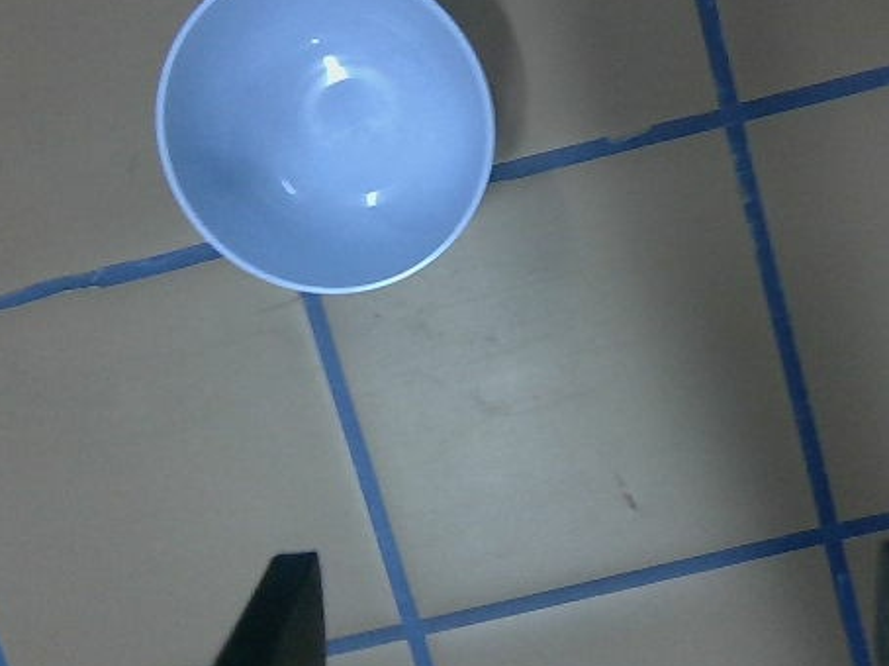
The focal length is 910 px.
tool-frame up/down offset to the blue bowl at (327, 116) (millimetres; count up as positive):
89
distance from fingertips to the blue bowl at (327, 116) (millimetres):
345
